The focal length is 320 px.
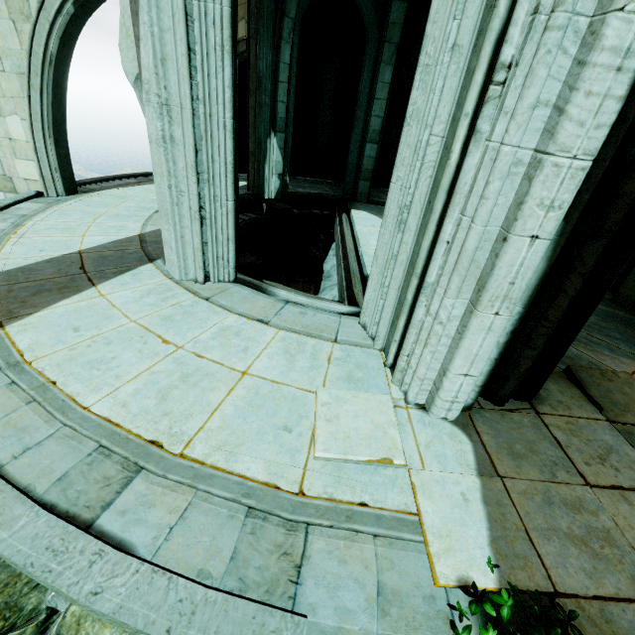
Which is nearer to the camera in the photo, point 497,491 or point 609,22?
point 609,22

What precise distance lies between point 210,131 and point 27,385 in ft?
11.2

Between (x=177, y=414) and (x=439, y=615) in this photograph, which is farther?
(x=177, y=414)

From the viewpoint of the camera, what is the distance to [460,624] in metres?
1.88

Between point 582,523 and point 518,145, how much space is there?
2.84 metres

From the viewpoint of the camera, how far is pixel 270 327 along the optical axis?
13.8 feet

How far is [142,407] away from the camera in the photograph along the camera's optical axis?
9.52ft

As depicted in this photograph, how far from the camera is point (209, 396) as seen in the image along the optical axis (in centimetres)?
310

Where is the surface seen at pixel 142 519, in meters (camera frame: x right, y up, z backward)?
(-1.18, -1.36, -2.14)

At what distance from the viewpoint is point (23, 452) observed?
242 cm

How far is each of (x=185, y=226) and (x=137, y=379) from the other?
237 centimetres

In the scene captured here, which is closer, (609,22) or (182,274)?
(609,22)

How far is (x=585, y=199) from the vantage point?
221cm

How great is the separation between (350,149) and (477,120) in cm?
996

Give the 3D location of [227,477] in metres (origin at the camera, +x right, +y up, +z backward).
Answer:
(-0.69, -1.24, -2.45)

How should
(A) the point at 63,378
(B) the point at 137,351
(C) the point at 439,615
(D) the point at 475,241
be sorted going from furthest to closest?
(B) the point at 137,351 → (A) the point at 63,378 → (D) the point at 475,241 → (C) the point at 439,615

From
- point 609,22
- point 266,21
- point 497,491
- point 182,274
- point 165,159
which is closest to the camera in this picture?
point 609,22

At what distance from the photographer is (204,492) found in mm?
2336

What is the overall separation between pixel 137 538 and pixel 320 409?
1.65 metres

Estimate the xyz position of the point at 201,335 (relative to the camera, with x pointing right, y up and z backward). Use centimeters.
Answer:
(-141, -22, -388)

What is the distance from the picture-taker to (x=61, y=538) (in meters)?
1.92

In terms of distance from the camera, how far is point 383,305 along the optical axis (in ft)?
13.2

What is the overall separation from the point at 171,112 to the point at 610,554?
5.89 m
